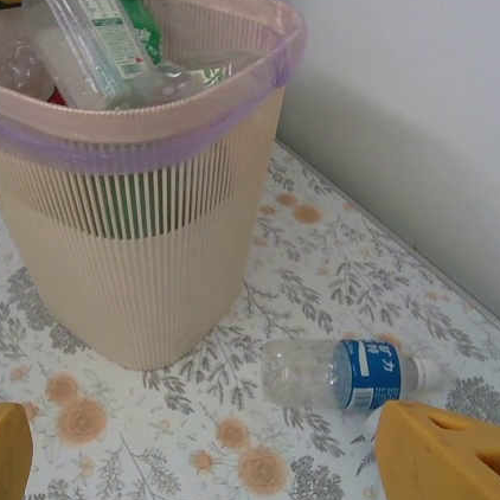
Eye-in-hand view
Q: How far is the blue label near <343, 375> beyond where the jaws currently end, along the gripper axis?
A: Approx. 26.8cm
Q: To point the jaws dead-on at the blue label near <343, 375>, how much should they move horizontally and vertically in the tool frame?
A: Right 13.0cm; down 21.6cm
